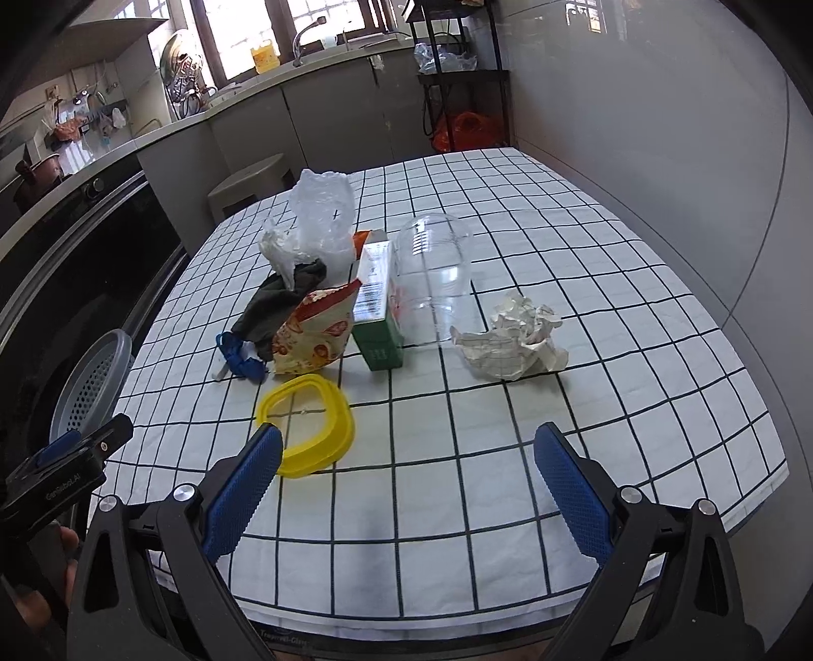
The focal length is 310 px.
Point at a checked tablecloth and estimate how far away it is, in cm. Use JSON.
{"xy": [559, 244], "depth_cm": 29.2}
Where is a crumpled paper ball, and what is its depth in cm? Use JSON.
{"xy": [513, 336], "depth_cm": 18.2}
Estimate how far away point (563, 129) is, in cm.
49.6
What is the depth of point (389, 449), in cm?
18.8
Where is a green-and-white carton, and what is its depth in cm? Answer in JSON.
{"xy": [379, 305], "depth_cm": 20.2}
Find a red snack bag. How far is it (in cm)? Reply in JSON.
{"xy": [315, 331], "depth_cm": 17.9}
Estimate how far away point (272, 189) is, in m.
0.876
